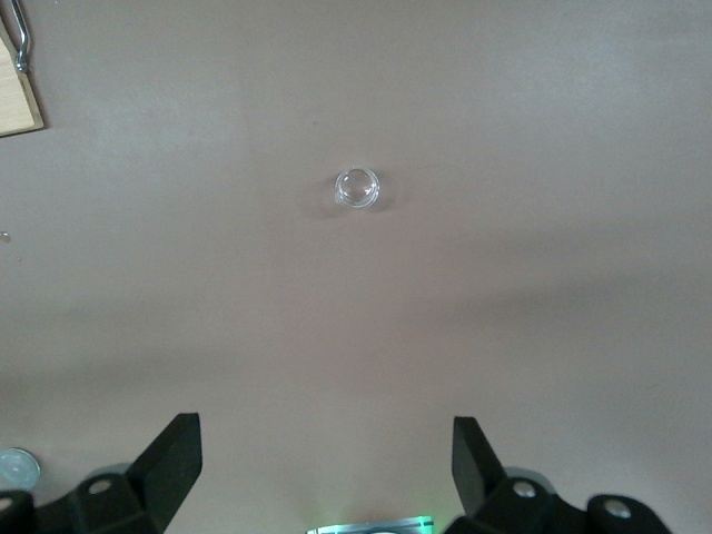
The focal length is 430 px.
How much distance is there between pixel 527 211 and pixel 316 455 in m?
0.449

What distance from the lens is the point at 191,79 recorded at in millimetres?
502

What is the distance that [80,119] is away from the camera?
51.1 centimetres

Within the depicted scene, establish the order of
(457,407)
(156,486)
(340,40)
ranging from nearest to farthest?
1. (156,486)
2. (340,40)
3. (457,407)

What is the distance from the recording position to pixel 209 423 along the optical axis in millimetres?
612

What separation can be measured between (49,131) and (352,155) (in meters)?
0.366

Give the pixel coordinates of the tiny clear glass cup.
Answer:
[358, 188]

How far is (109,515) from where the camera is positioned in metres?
0.091

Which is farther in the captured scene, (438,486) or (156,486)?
(438,486)

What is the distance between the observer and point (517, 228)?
0.549 metres

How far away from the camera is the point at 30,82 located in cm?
50.0

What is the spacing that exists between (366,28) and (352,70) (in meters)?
0.048

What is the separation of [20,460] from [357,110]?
2.227 ft

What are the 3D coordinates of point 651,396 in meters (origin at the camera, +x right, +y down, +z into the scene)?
(0.418, 0.182, 0.610)

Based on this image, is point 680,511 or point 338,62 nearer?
point 338,62

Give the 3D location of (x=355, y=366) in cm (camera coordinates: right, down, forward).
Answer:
(-0.5, 13.4, 59.3)

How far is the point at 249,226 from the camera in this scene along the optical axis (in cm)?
54.4

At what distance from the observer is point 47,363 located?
1.928 ft
